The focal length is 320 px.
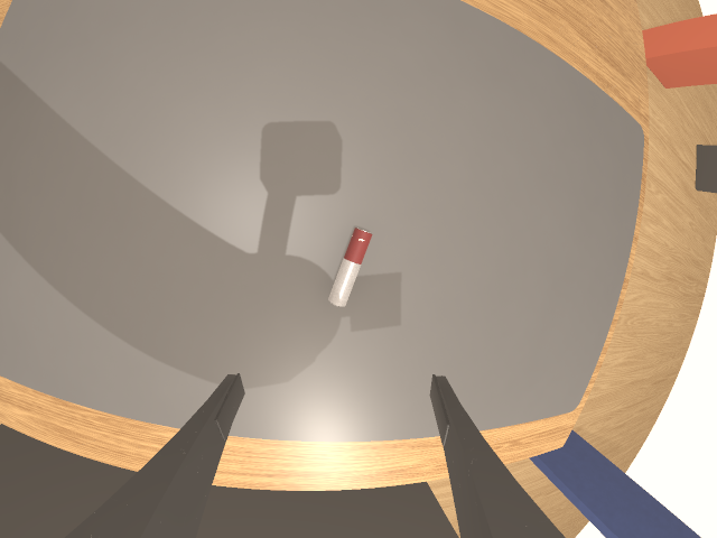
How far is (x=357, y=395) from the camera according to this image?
0.207m

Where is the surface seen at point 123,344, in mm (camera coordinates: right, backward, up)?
(-148, -161, -48)

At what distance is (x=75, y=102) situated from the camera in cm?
12.1

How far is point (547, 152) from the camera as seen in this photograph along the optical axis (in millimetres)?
202

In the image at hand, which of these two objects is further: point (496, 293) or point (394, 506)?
point (394, 506)

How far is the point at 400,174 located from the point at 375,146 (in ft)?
0.071

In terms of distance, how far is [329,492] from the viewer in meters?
0.539

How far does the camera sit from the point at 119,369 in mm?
163

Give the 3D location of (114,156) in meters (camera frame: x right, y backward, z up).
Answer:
(-0.138, -0.138, 0.064)

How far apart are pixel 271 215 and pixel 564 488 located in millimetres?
1729

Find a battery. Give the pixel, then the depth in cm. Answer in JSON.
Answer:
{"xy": [350, 267], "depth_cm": 17.5}

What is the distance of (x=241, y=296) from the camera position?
174 millimetres

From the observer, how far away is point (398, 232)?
18.8 centimetres

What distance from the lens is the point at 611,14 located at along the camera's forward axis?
0.192 meters

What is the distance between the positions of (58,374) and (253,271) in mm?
176

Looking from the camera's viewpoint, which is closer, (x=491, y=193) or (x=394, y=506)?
(x=491, y=193)

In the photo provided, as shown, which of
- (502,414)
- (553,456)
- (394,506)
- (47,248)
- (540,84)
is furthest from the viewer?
(553,456)
